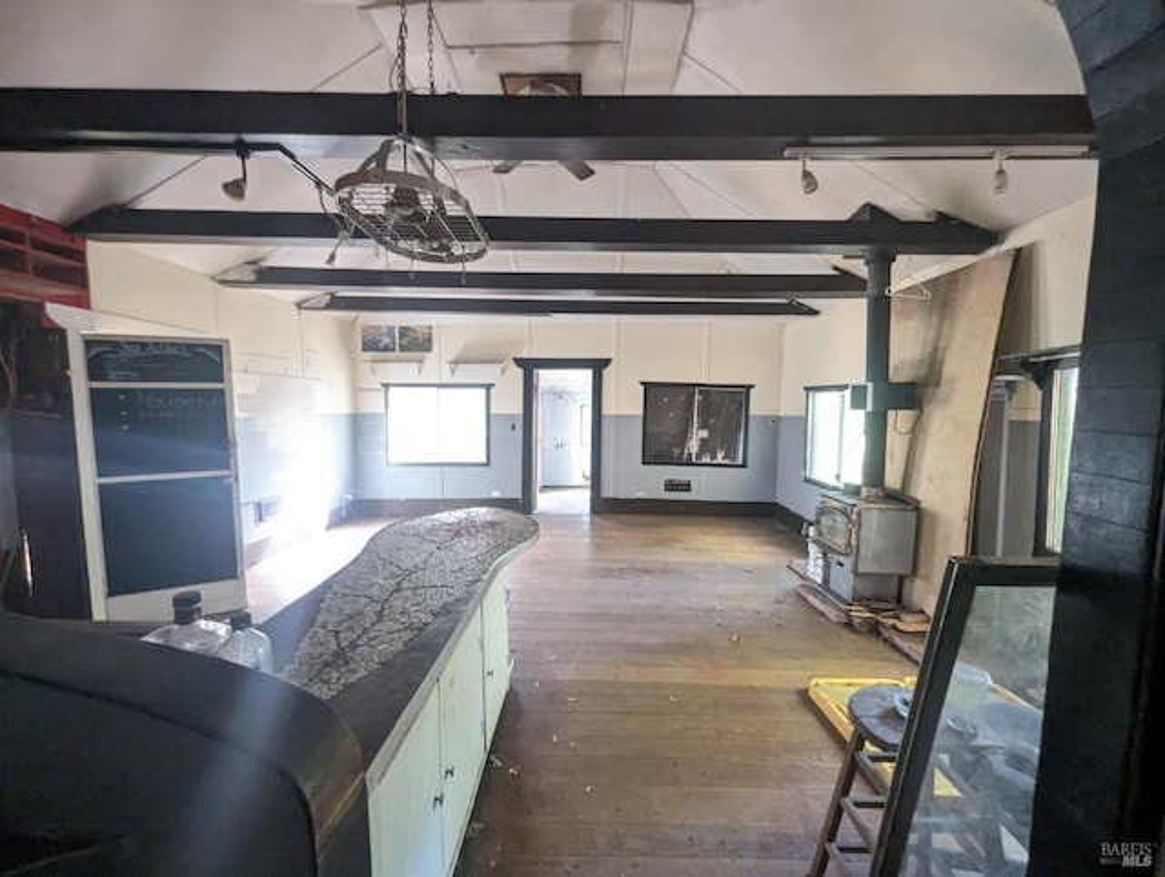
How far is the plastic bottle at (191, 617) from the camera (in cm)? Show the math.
Edge pixels: (199, 590), (159, 644)
Actual span ≈ 14.6 cm
Span in the image = √((199 - 159)² + (644 - 590)²) = 67 px
Focal length ≈ 490 px
Distance = focal length · actual span / span in the image = 490 · 14.6 / 67 = 106.8 cm
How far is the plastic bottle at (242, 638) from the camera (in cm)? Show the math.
Edge pixels: (217, 649), (274, 670)
Actual span ≈ 13.1 cm
Span in the image = √((274 - 217)² + (670 - 649)²) = 61 px
Distance = focal length · actual span / span in the image = 490 · 13.1 / 61 = 105.2 cm
